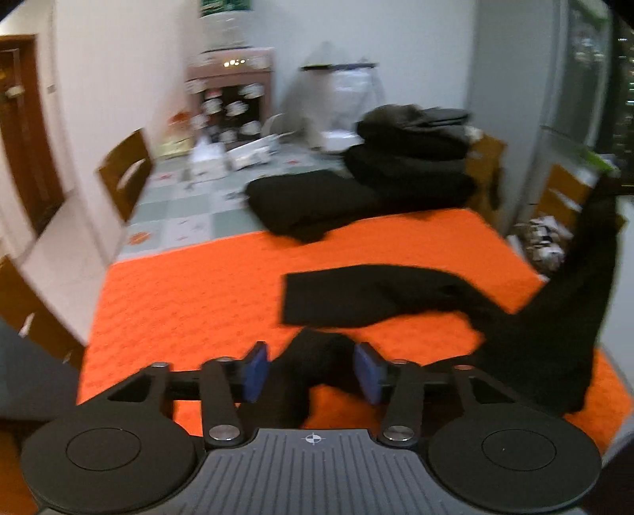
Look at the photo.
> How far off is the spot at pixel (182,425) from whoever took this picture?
26.2 centimetres
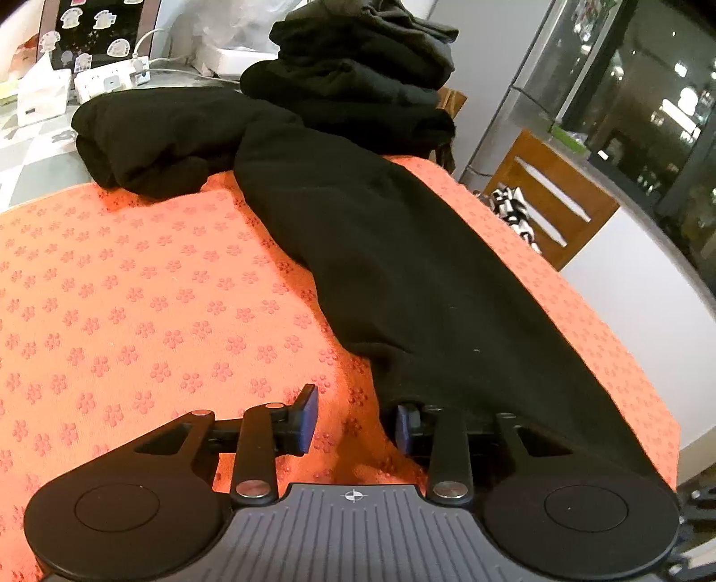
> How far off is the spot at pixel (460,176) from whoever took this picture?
117.8 centimetres
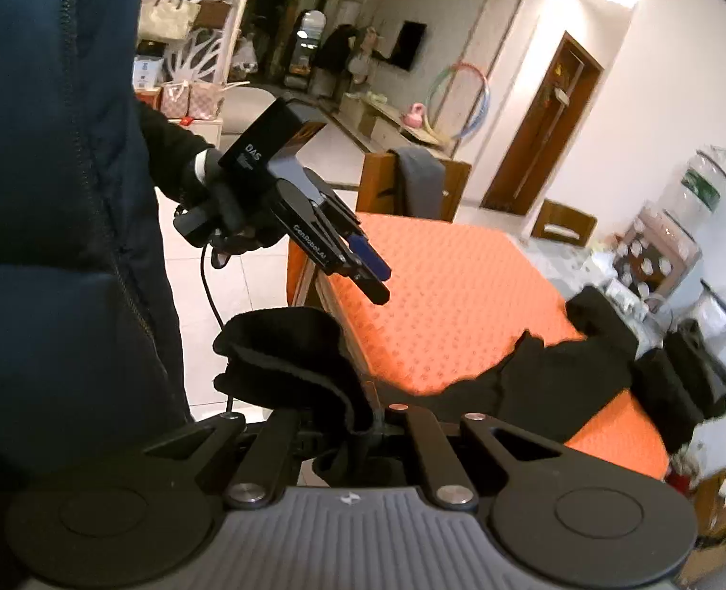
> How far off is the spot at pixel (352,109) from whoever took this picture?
438.6 centimetres
